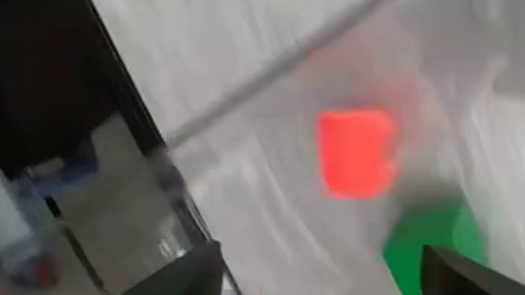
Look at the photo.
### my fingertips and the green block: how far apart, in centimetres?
9.9 cm.

